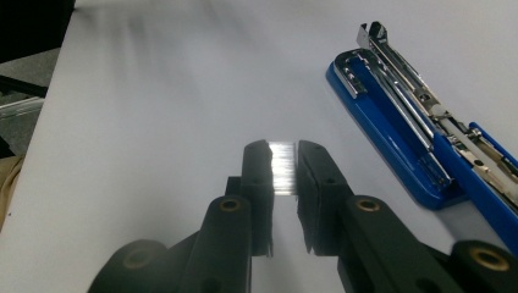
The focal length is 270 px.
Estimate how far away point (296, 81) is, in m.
0.22
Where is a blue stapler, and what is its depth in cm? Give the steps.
Position in the image: (452, 165)
Endpoints: (400, 178), (458, 121)
Apparent size = sqrt((458 - 400)**2 + (178 - 121)**2) = 81 px
Actual size ~ 4.4 cm
Distance = focal length * actual size / apparent size = 270 * 4.4 / 81 = 14.7 cm
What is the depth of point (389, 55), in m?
0.18
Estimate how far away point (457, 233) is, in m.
0.14
